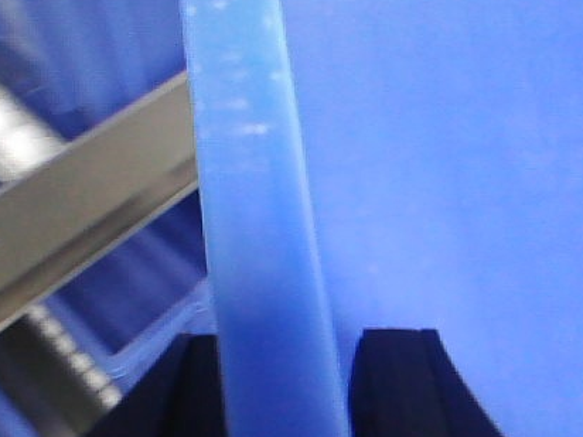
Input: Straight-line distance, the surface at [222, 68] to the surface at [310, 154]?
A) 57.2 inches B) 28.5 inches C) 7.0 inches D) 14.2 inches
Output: C
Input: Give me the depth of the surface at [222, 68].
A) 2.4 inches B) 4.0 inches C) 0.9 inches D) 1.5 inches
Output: B
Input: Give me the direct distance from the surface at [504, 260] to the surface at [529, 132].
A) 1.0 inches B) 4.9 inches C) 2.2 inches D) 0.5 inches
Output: C
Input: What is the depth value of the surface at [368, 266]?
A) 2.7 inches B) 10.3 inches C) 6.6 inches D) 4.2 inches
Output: B
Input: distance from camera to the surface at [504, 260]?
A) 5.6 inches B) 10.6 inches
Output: B
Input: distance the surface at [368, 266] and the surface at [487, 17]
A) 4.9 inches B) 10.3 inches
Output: A
